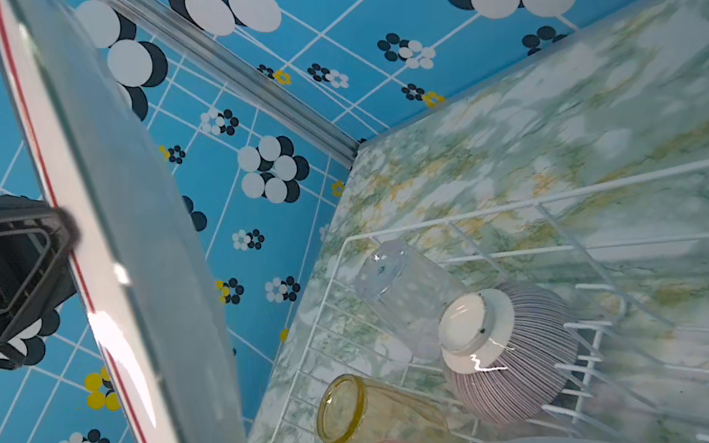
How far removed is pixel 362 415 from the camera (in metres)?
0.421

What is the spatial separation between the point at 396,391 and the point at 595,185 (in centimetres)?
24.9

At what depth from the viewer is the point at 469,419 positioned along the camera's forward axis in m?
0.483

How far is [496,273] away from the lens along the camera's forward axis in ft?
1.798

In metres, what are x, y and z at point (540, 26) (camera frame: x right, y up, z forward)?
(0.214, 0.217, 0.690)

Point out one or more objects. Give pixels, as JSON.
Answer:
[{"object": "clear tumbler", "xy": [400, 283]}]

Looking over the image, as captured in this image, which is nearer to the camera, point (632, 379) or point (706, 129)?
point (632, 379)

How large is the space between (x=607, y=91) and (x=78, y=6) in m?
0.787

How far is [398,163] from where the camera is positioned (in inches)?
32.70

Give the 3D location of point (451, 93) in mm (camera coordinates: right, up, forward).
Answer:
(139, 181, 843)

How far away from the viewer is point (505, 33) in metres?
0.717

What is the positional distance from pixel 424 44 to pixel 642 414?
544mm

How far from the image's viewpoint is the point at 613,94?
547 millimetres

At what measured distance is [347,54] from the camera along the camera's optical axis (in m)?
0.836

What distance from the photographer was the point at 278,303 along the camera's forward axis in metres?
0.959

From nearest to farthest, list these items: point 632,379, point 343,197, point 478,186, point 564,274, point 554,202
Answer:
point 632,379, point 564,274, point 554,202, point 478,186, point 343,197

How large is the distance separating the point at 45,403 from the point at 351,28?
0.736 metres

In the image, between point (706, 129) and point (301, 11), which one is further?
point (301, 11)
